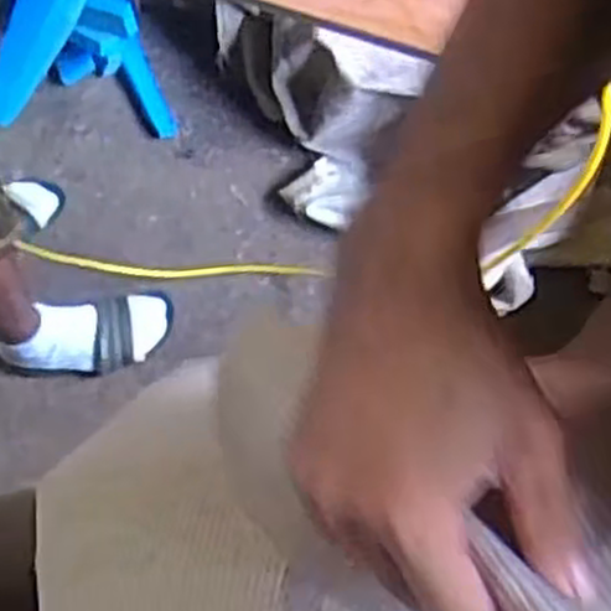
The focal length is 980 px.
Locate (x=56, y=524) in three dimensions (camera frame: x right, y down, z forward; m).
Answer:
(-0.156, 0.134, 0.659)

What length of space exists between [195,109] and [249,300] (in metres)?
0.383

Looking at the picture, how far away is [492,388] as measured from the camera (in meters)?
0.342

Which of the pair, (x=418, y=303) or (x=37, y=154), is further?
(x=37, y=154)

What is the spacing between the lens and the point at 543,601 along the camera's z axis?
34.8 centimetres

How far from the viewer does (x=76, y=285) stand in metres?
1.512

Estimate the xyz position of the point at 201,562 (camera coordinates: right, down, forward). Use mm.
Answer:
(-61, 148, 621)

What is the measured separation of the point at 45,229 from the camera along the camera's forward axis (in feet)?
5.184

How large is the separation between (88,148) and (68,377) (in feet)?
1.280

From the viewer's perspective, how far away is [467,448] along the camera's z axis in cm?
34.1

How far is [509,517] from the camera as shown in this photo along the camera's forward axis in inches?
13.84

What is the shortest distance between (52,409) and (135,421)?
0.741 metres

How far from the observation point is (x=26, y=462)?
148.6 cm

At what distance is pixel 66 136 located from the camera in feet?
5.500

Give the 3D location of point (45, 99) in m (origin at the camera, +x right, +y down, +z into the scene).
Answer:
(-0.456, -0.362, 1.699)

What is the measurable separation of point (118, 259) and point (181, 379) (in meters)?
0.683

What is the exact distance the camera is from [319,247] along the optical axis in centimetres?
157.2

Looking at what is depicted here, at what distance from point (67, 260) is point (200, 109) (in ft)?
1.246

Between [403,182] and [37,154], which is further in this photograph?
[37,154]

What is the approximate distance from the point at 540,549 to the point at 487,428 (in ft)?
0.159
